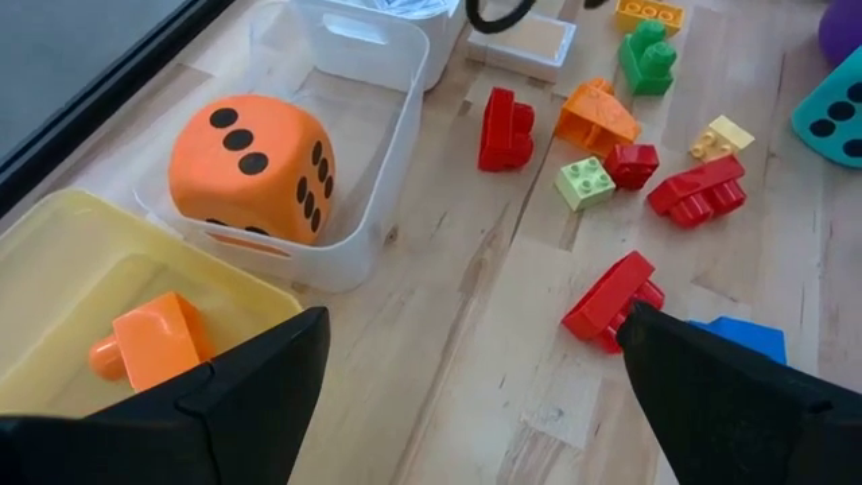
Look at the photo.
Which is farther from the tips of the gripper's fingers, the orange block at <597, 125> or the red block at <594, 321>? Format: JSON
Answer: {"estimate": "orange block"}
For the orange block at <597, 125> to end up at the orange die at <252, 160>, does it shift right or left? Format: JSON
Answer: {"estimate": "left"}
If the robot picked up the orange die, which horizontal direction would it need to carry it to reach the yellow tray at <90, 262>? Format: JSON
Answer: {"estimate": "left"}
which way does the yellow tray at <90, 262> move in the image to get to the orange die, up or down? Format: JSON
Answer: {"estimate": "up"}
